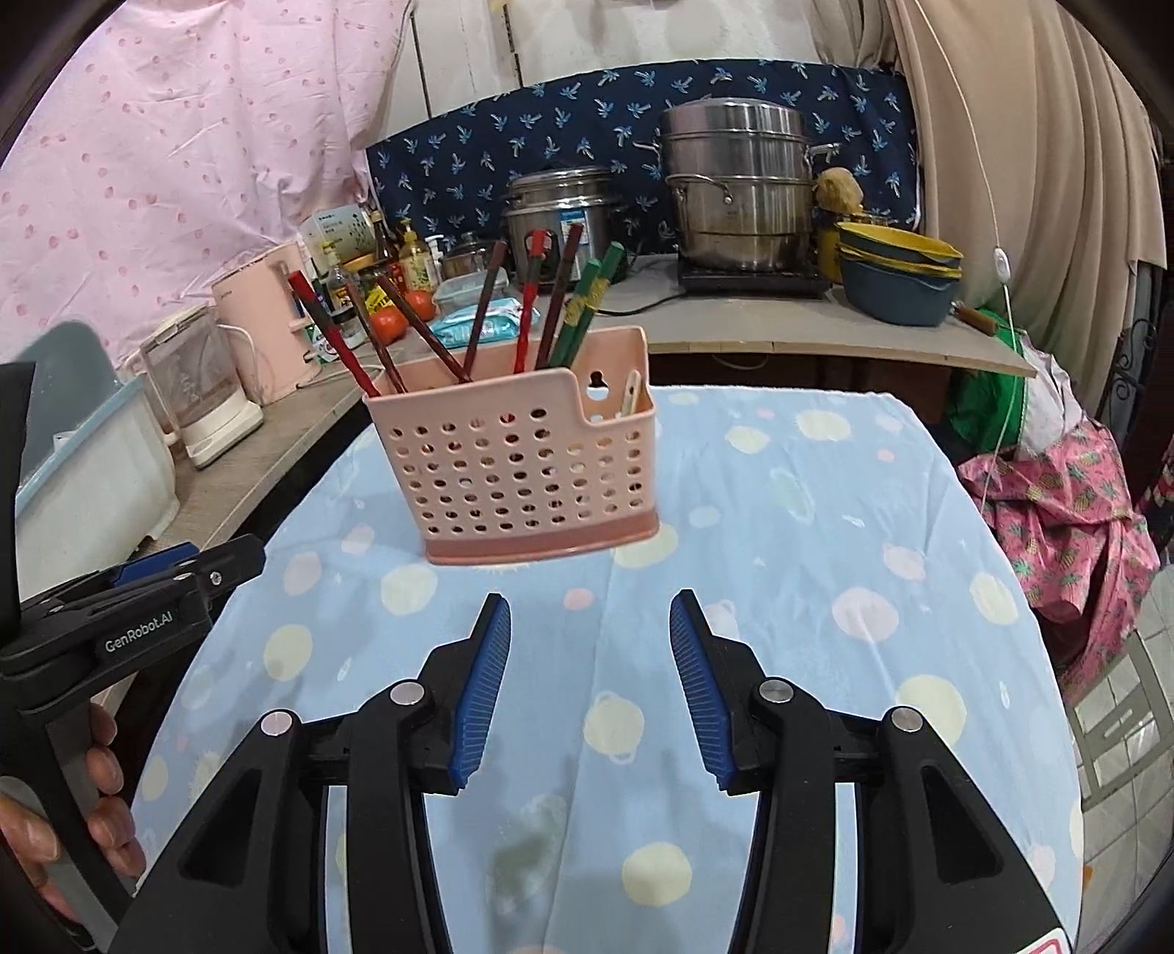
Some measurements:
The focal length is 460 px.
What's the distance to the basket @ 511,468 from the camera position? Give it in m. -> 0.29 metres
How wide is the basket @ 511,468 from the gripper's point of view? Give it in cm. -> 18 centimetres
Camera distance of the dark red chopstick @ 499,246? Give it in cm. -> 27 centimetres
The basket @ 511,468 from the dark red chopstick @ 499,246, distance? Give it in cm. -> 15 centimetres
